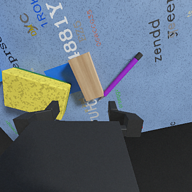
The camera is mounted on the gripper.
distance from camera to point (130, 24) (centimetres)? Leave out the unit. 17.5
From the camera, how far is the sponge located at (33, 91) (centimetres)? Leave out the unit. 19.4
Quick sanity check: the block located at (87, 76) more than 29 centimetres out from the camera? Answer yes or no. no
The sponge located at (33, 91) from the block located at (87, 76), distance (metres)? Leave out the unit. 0.099
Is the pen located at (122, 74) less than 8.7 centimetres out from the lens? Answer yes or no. no
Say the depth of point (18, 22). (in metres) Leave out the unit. 0.178
